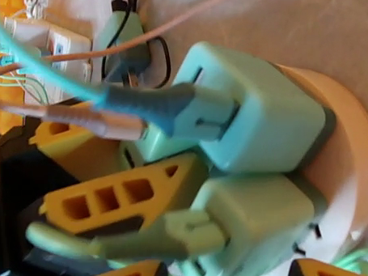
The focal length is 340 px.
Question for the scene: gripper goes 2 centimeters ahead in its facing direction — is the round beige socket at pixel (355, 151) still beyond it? yes
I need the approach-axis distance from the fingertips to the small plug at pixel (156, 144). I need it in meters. about 0.041 meters
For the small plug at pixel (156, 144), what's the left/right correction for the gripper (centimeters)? left by 2.8 centimeters
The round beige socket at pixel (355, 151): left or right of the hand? right
